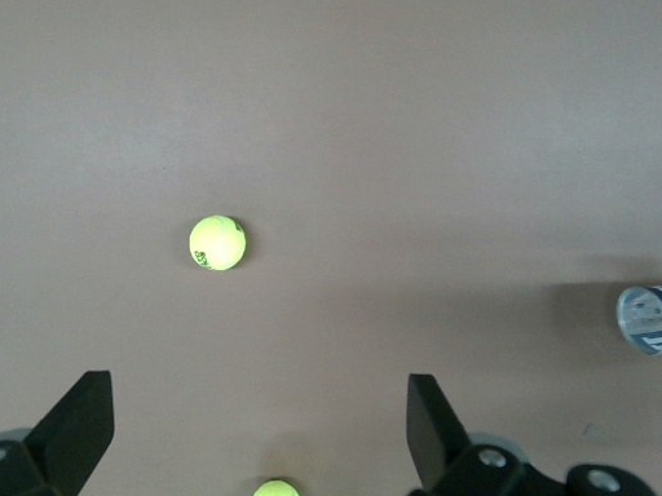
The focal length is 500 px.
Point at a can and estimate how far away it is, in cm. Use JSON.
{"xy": [660, 317], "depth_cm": 59.0}
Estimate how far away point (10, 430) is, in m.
0.673
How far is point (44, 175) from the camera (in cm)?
65.0
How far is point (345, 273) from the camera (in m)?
0.651
